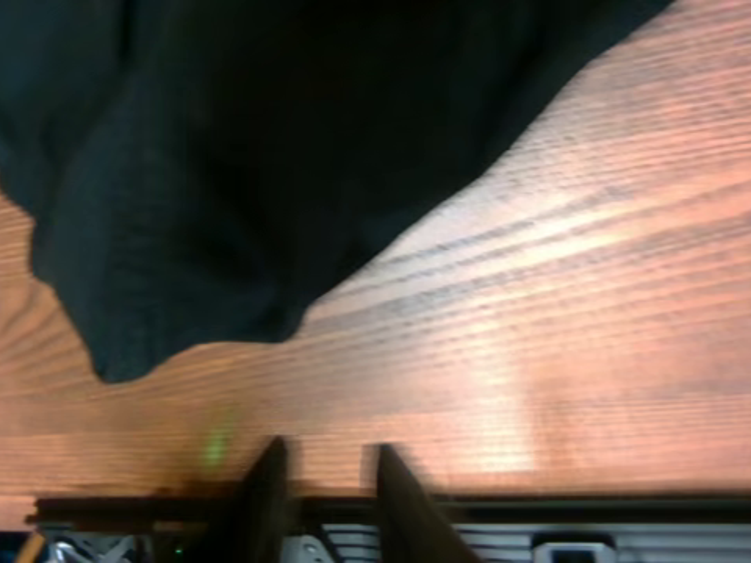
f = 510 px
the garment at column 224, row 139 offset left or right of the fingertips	left by 4 cm
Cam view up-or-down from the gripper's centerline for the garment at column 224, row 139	up
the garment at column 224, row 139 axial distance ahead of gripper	11 cm
